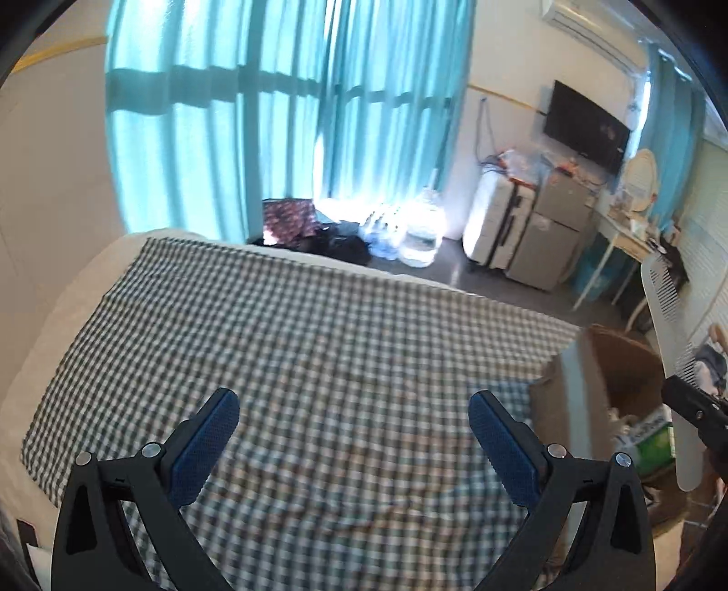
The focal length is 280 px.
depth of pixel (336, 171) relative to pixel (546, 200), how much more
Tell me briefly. Just about 64.8 centimeters.
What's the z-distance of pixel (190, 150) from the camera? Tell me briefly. Roughly 69.3 centimeters from the viewpoint.
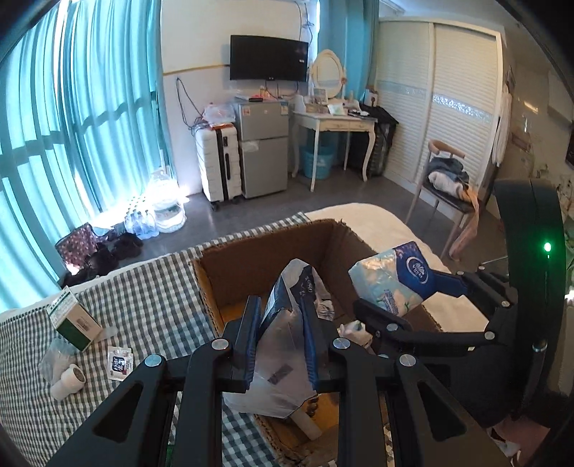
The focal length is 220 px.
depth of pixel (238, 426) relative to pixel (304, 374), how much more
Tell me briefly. Just about 11.6 centimeters.
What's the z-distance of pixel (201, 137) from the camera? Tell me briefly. Roughly 130.4 centimeters from the viewpoint.
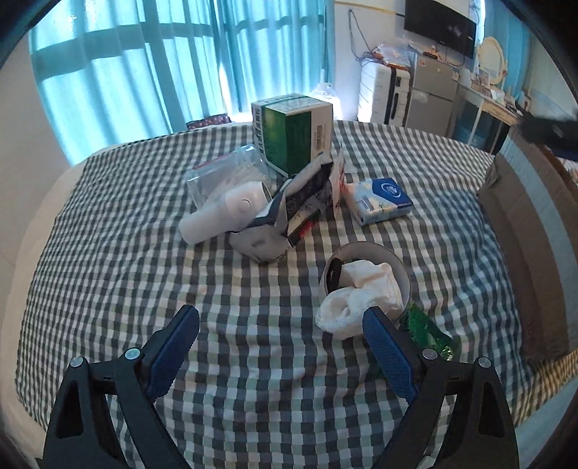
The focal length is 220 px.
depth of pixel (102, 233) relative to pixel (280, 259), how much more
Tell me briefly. Just about 3.9 centimeters.
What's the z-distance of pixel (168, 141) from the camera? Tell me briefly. Roughly 33.6 centimeters from the viewpoint.
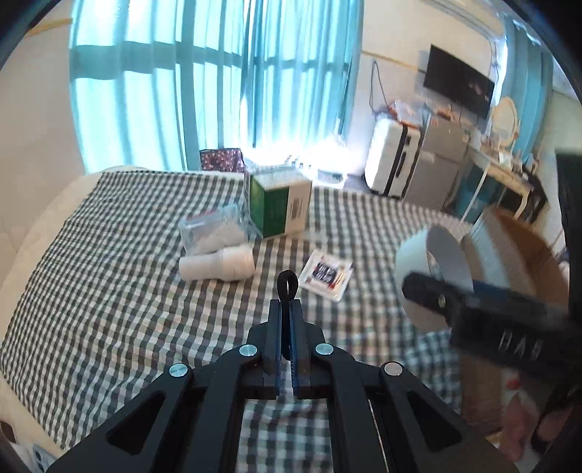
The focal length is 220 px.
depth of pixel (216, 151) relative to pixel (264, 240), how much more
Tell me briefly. Just about 110.0 centimeters.
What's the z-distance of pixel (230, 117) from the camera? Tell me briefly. Roughly 150.9 centimeters from the viewpoint.
